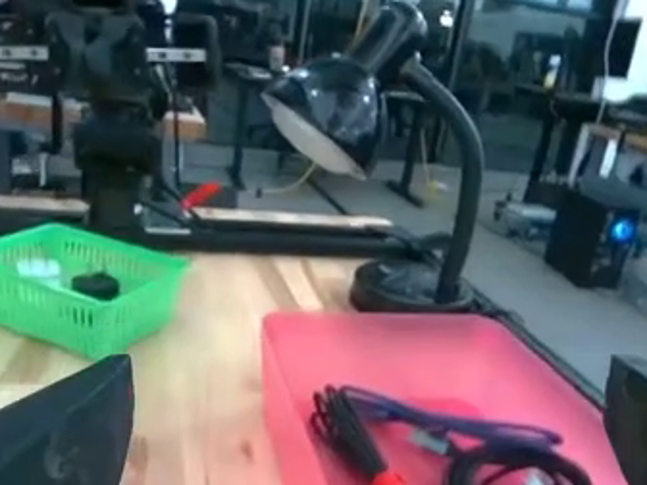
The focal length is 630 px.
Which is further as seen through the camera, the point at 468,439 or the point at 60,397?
the point at 468,439

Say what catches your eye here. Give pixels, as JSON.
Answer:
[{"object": "purple cable", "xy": [414, 422]}, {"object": "tiny dark cube", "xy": [99, 285]}]

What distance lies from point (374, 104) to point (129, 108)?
0.718 ft

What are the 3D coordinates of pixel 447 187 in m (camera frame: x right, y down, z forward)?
(0.946, -0.411, 4.813)

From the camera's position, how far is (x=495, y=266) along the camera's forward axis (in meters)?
3.72

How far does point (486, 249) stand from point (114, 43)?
12.097 ft

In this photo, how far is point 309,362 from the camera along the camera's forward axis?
455 mm

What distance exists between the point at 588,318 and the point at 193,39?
2960mm

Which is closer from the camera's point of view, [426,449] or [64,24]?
[426,449]

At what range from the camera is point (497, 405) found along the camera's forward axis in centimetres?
46.1

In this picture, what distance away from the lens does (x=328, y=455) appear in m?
0.40

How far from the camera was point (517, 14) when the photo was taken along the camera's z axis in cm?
486.3

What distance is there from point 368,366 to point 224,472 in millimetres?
143

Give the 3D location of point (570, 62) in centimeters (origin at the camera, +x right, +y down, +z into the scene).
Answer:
(173.8, -125.7, 447.2)

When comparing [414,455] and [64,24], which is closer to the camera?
[414,455]

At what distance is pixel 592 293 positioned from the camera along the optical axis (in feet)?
11.52

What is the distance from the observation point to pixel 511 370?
45.6 centimetres

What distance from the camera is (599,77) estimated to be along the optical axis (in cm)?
420.3
